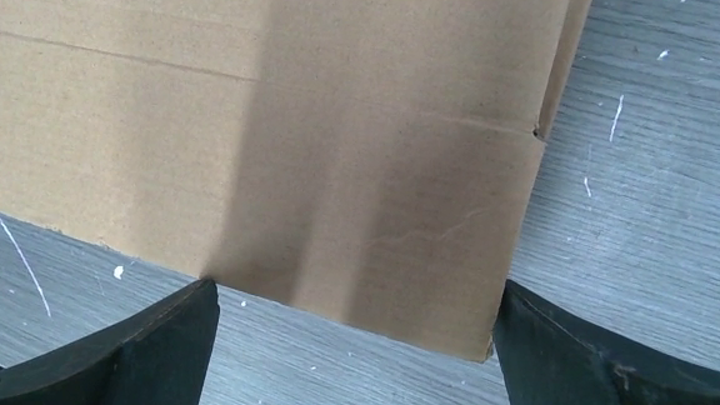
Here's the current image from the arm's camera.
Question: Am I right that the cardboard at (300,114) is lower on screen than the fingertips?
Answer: No.

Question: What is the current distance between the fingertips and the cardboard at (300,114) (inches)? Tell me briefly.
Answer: Distance from the fingertips to the cardboard at (300,114): 2.1 inches.

